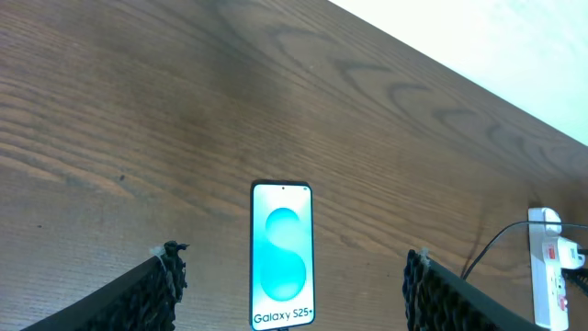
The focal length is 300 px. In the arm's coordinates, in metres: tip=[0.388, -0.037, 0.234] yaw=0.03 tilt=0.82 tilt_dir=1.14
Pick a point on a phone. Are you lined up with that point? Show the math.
Phone: pixel (282, 238)
Where the gripper would land if it went straight down: (194, 251)
Offset right in the picture ≈ 0.093 m
Offset up in the picture ≈ 0.015 m
Picture right, in the arm's axes = (cos(yaw), sin(yaw)) = (cos(0.03), sin(0.03)) = (1.000, 0.030)
Picture up, in the arm's axes = (-sin(yaw), cos(yaw)) = (-0.030, 1.000)
Move = offset right × picture right + offset up × picture up = 0.093 × (1.000, 0.030) + 0.015 × (-0.030, 1.000) = (0.093, 0.018) m
Target = tip + move = (0.388, -0.037) + (0.093, 0.018) = (0.481, -0.019) m
Length of the move = √(0.093² + 0.018²) = 0.095 m
Lined up (within 0.02 m)? 0.095 ≥ 0.02, so no
